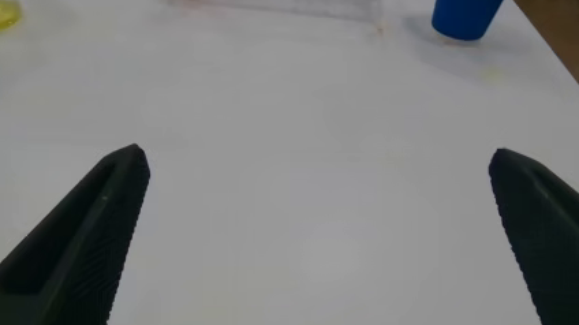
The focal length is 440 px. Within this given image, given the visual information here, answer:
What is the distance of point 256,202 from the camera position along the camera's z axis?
293 millimetres

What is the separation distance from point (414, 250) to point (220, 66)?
24.4 centimetres

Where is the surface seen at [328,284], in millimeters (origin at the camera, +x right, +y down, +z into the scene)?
(22, 70, 252)

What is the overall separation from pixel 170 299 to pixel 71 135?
0.526ft

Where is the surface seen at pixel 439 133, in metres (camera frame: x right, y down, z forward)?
(0.123, -0.024, 0.369)

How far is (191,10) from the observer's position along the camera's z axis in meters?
0.490

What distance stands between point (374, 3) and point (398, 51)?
7.9 cm

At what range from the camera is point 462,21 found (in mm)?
468

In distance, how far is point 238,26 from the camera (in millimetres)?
473

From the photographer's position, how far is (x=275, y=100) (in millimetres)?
381

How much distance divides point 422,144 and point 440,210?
7.2 centimetres

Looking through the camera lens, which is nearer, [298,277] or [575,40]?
[298,277]

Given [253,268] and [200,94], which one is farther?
[200,94]

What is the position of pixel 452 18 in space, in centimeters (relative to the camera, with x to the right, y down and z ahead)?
(17.2, -15.1, 47.3)

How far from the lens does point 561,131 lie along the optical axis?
387 millimetres

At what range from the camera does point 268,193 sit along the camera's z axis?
301 millimetres

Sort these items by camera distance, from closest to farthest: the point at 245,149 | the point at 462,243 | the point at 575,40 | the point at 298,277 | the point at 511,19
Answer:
the point at 298,277 < the point at 462,243 < the point at 245,149 < the point at 511,19 < the point at 575,40

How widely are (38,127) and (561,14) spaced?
2858 millimetres

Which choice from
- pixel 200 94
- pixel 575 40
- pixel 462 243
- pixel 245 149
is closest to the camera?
pixel 462 243

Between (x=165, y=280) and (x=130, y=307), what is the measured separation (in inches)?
0.91

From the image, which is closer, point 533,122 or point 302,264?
point 302,264

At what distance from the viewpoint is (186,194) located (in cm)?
29.2

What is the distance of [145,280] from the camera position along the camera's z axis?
0.242 metres
